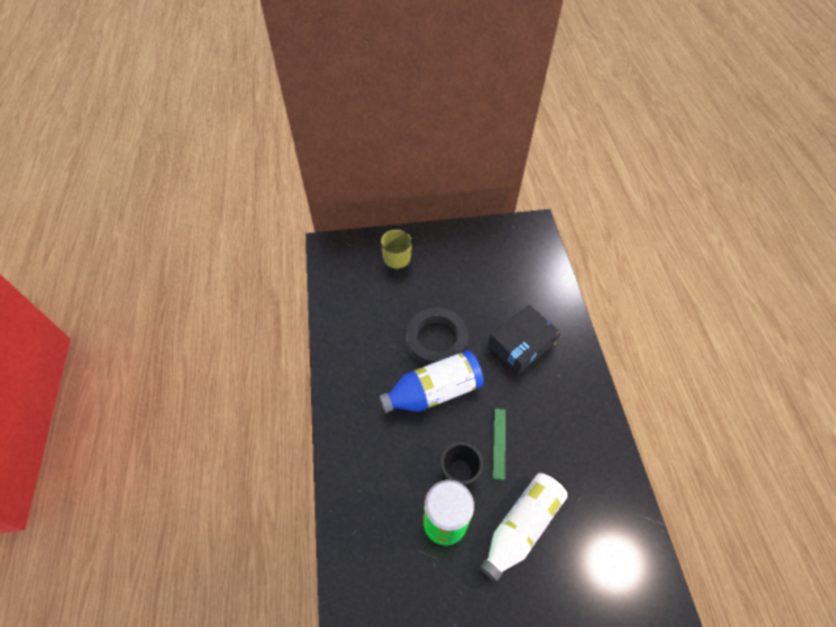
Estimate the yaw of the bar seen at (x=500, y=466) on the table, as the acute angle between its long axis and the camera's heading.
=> 5°.
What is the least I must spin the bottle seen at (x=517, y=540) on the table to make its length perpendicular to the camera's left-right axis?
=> 40°.
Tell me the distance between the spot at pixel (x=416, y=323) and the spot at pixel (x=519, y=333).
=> 188 millimeters.
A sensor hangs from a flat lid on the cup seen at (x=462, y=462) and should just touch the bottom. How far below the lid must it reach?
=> 50 millimeters.
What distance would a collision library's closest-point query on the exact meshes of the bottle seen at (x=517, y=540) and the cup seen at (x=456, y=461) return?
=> 66 millimeters.
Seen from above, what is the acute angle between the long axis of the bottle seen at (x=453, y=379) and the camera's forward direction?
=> 66°.
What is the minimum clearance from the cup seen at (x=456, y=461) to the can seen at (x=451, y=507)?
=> 14 millimeters.
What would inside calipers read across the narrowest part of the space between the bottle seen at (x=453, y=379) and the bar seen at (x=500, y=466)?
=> 44 millimeters.
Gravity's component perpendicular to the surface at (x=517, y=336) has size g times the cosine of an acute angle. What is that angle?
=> 0°.
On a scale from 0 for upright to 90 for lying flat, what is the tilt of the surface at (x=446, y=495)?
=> 90°.
